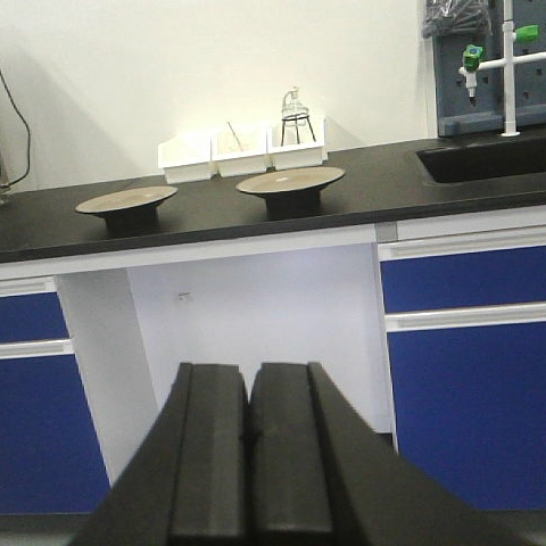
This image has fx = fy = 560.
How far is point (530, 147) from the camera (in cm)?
143.9
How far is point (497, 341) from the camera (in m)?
1.077
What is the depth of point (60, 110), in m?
1.843
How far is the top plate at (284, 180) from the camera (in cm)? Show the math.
Real size ≈ 21.8 cm
Edge pixels: (237, 187), (344, 173)
Size in the image = sqrt((344 - 237)^2 + (187 - 173)^2) = 108 px
Depth = focal length * real size / size in the image = 560 * 21.8 / 108 = 113.0 cm
